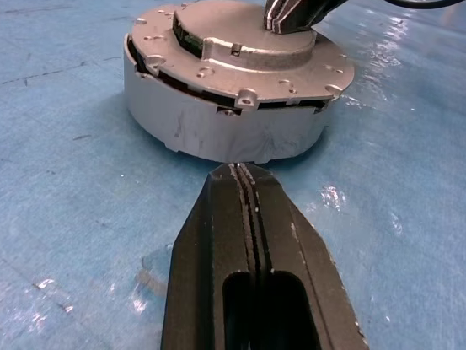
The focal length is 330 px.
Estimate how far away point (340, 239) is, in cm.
11.7
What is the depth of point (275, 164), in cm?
14.3
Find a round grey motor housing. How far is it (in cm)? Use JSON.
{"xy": [223, 88], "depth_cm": 11.1}
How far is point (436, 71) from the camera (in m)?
0.257
